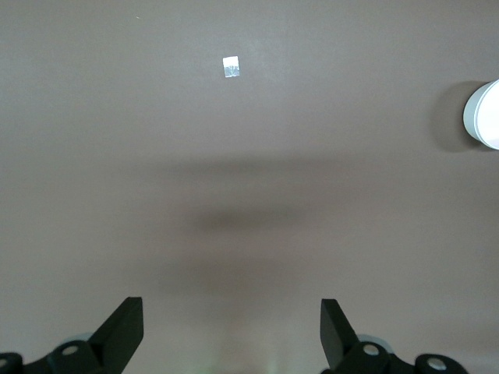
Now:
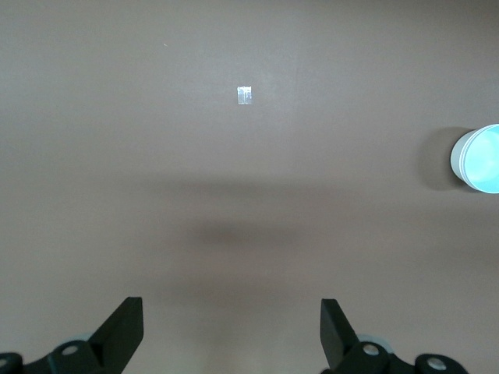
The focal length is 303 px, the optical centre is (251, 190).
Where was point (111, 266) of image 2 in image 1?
[110, 262]
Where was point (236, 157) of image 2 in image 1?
[229, 135]
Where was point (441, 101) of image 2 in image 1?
[451, 53]
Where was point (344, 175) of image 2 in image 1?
[347, 145]
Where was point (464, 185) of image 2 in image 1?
[480, 145]
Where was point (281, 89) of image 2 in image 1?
[270, 56]
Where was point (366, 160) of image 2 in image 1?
[369, 127]
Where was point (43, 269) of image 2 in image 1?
[41, 271]
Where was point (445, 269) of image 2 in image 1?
[461, 237]
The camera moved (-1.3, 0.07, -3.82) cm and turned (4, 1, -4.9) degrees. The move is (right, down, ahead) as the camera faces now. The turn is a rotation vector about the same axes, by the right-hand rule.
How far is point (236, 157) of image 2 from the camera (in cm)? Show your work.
Same point in image 1: (229, 135)
Lens distortion: small
Corrected for the turn = (229, 135) rotated by (-4, -1, 4.9) degrees = (228, 155)
Shift in x = 228 − 236 = -8 px, too small to triangulate
Depth ≈ 55.9 cm
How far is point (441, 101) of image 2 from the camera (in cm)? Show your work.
Same point in image 1: (451, 53)
Lens distortion: small
Corrected for the turn = (451, 53) rotated by (-4, -1, 4.9) degrees = (448, 96)
Shift in x = 448 − 441 = 7 px, too small to triangulate
Depth ≈ 53.7 cm
